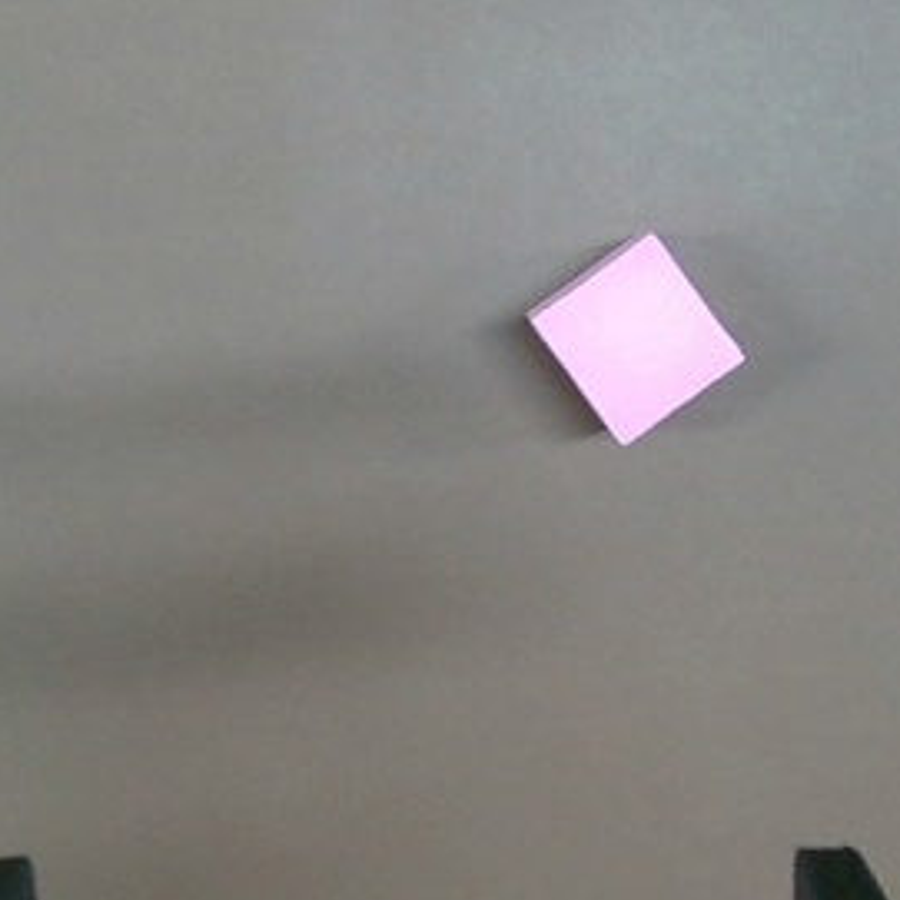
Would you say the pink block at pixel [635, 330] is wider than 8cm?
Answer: Nope.
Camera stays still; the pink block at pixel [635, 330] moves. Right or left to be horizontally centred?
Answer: left
